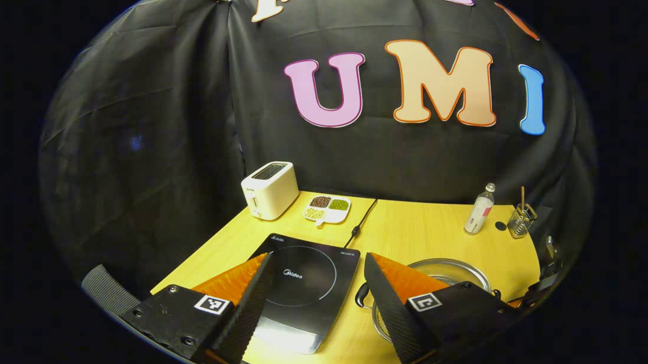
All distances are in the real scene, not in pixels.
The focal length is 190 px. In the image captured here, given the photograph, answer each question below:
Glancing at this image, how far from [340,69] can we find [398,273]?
61.2 centimetres

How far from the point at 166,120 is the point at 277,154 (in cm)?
49.6

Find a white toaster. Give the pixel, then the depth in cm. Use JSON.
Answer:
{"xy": [270, 189], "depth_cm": 61.0}

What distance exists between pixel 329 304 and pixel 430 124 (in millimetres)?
600

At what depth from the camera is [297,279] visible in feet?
1.194

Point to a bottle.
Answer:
(481, 209)

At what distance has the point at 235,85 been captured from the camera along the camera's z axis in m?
0.661

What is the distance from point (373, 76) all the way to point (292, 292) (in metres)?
0.678

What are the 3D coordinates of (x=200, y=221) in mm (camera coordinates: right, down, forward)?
(-537, 203, 679)

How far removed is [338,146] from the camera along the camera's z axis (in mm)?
652

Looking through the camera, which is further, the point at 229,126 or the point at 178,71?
the point at 229,126

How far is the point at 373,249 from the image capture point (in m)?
0.478

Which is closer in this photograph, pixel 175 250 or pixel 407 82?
pixel 407 82

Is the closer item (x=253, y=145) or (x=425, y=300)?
(x=425, y=300)

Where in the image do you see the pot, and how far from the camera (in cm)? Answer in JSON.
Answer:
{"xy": [458, 266], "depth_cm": 30.9}

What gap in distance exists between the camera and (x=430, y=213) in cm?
58.7

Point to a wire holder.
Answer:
(522, 221)

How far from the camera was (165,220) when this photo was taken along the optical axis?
0.533m

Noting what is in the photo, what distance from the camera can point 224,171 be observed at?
789mm

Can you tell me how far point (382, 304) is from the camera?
0.300ft

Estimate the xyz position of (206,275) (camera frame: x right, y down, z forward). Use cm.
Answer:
(-33.3, 30.7, 40.0)

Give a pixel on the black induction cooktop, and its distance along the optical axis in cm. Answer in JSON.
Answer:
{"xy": [304, 289], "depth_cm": 33.6}
